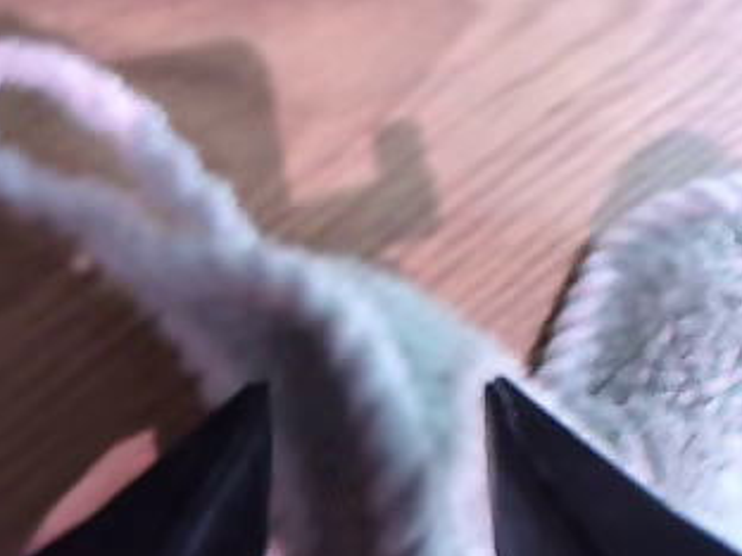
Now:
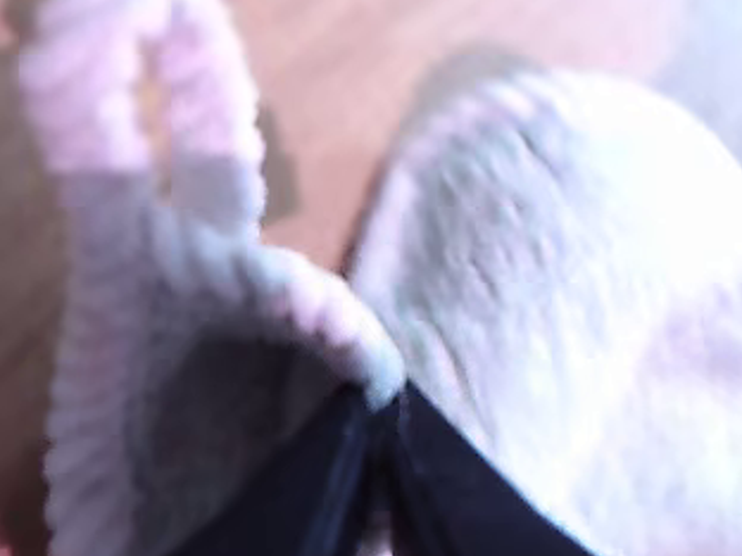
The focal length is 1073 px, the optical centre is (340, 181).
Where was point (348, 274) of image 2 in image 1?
[540, 352]
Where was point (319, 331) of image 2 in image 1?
moved
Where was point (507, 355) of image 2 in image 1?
[694, 454]
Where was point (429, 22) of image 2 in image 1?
[632, 112]
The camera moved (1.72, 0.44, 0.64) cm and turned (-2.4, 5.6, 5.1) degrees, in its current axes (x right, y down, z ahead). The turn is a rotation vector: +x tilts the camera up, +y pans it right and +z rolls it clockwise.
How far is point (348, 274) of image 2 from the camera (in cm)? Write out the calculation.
Same point in image 1: (540, 352)
Lens distortion: small
Corrected for the turn = (540, 352) rotated by (2.4, -5.6, -5.1) degrees = (445, 291)
Shift in x = 445 - 348 = 97 px
Pixels from centre = 445 - 340 = 105 px
Depth = (focal length * move right - pixels from centre * move ahead) / shift = (1073 * 1.72 - 105 * 0.64) / 97 = (1845.56 - 67.2) / 97 = 1778.36 / 97 = 18.3 cm
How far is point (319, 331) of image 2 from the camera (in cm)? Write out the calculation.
Same point in image 1: it moved, so can't triangulate
Depth by eye ≈ 12.4 cm
